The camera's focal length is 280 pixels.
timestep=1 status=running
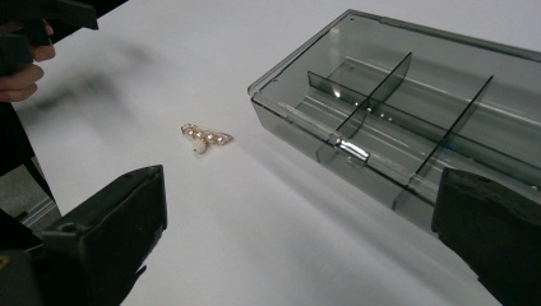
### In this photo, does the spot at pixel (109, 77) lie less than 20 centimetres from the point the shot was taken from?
Nope.

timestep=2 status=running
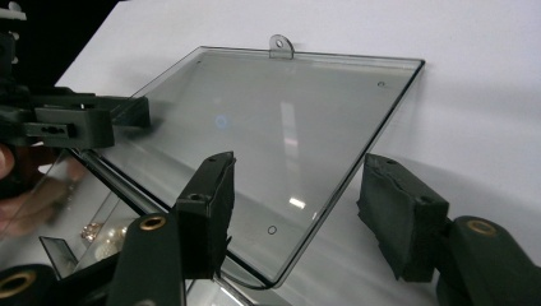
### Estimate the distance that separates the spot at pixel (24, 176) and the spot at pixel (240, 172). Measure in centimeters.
16.9 centimetres.

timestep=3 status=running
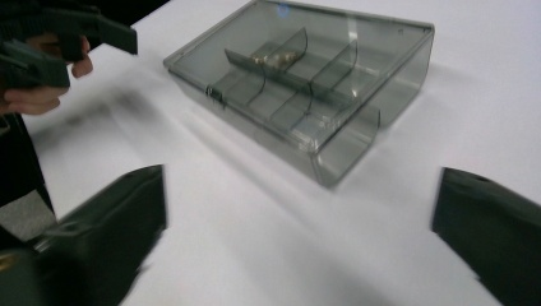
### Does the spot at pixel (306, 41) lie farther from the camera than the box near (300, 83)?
Yep.

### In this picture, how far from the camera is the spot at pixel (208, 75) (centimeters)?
28.5 centimetres.

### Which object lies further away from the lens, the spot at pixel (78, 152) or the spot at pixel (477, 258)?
The spot at pixel (78, 152).

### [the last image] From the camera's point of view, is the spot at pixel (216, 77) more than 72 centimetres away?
Nope.

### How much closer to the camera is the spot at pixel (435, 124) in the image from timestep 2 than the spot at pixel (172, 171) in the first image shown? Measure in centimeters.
12.6 centimetres.

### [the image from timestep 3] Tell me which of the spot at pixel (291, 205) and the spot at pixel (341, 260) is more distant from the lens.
The spot at pixel (291, 205).

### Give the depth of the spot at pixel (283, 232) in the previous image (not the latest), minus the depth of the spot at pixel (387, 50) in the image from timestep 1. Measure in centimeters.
-10.4 centimetres.

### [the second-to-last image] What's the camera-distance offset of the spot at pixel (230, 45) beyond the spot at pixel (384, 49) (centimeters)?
8.1 centimetres.

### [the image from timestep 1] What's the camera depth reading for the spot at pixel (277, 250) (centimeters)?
18.3 centimetres.

